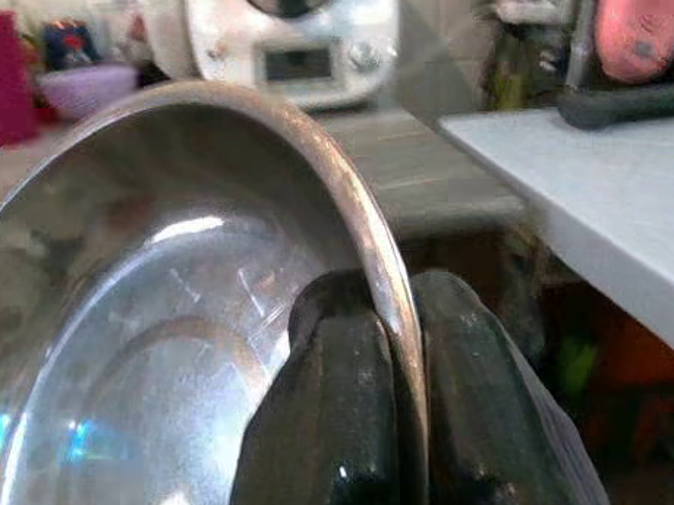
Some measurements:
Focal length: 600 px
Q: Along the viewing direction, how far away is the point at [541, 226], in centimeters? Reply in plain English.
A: The distance between the camera and the point at [541, 226] comes out to 48.7cm.
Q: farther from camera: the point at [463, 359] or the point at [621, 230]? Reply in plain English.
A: Of the pair the point at [463, 359] and the point at [621, 230], the one farther out is the point at [621, 230].
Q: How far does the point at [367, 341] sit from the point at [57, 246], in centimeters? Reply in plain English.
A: The point at [57, 246] and the point at [367, 341] sit about 13.0cm from each other.
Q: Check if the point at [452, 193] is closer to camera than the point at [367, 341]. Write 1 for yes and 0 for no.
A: 0
